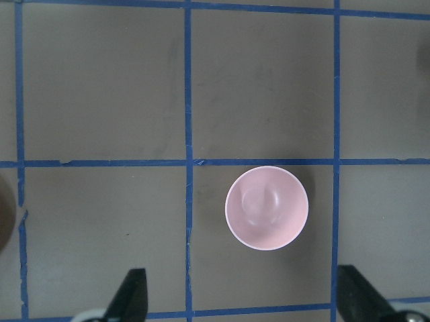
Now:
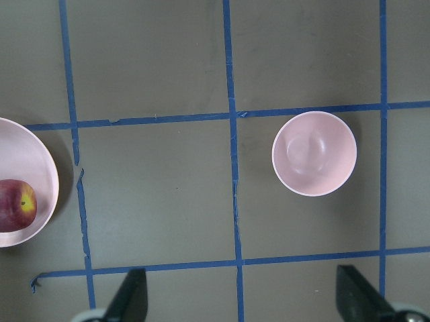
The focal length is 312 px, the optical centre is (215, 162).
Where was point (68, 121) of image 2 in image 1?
[15, 160]
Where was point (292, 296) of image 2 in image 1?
out of view
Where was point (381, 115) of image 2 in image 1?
[334, 169]
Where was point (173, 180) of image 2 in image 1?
[124, 226]
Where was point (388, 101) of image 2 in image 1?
[340, 157]
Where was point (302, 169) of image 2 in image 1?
[256, 220]
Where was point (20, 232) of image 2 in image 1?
out of view
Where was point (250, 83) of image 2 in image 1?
[209, 132]
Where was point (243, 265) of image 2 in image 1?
[193, 317]
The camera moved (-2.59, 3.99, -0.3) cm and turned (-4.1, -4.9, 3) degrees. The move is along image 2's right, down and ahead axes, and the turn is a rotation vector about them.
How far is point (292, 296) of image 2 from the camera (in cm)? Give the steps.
Same point in image 1: out of view, so can't triangulate
Estimated depth ≈ 51.5 cm
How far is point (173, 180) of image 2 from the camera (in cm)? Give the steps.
Same point in image 1: (124, 226)
Lens distortion: small
Without the rotation = (124, 226) rotated by (4.1, 4.9, -3) degrees = (156, 206)
Disparity in y = 206 - 180 = 26 px
Pixels from centre = 206 - 162 = 44 px
Depth = (focal length × move down - pixels from centre × move ahead) / disparity = (312 × 3.99 - 44 × (-0.3)) / 26 = (1244.88 - (-13.2)) / 26 = 1258.08 / 26 = 48.4 cm
